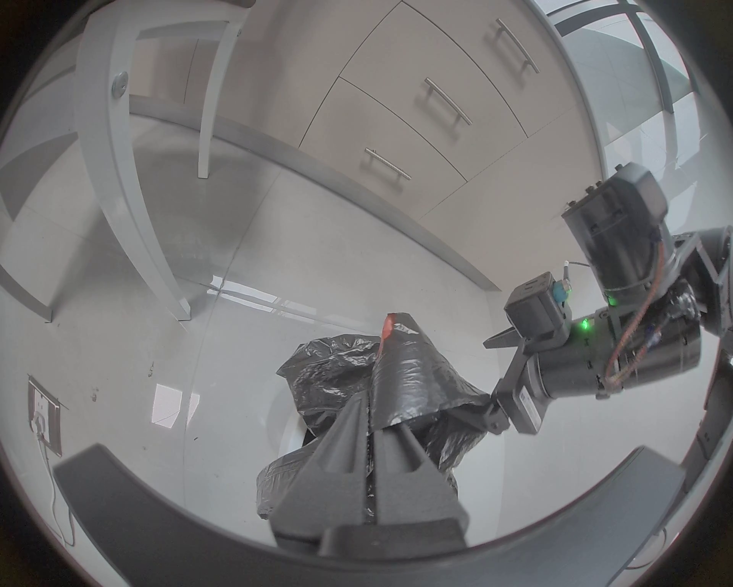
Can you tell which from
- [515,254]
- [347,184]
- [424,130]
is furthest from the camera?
[515,254]

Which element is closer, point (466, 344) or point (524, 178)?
point (524, 178)

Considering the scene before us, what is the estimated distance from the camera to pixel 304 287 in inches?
18.04

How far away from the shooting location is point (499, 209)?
1.893 feet

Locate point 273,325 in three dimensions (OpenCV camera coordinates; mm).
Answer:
(-194, 66, 385)

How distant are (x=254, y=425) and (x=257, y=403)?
0.043 meters

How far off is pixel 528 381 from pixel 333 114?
600 millimetres

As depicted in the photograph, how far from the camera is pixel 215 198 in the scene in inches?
15.16

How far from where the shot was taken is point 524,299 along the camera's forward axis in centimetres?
10.7

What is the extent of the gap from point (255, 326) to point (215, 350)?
0.297 feet

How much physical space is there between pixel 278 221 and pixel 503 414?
0.564 metres

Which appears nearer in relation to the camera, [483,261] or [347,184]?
[347,184]

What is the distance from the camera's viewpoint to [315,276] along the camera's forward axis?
0.488 metres

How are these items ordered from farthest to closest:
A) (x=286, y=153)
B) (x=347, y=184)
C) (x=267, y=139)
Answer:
(x=347, y=184)
(x=286, y=153)
(x=267, y=139)

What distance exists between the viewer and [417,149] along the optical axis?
1.477ft

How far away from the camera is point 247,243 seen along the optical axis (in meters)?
0.407

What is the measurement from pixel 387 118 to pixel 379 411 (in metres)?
0.569

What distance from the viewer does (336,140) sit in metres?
0.441

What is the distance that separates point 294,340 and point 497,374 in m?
1.088

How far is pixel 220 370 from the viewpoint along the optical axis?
0.292 metres

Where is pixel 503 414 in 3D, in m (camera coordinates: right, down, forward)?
(0.096, 0.085, 0.108)

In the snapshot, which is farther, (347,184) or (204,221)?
(347,184)

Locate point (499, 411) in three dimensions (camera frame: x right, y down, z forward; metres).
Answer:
(0.092, 0.082, 0.109)
